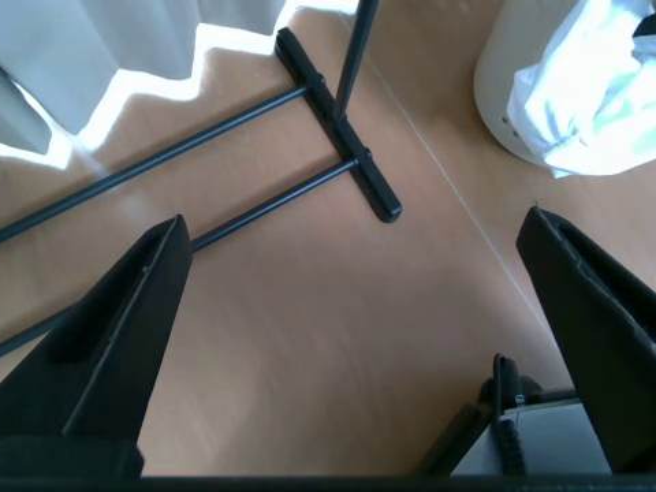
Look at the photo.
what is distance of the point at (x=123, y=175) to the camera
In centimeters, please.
That's 72.9 cm.
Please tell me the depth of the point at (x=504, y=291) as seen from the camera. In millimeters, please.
It's about 790 mm away.
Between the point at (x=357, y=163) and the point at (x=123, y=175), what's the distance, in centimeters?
I get 39.0 cm.
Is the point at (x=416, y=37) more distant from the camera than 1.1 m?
No.
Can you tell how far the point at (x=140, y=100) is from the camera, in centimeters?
That's 79.0 cm.
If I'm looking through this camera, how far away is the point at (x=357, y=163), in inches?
30.6 in, roughly.
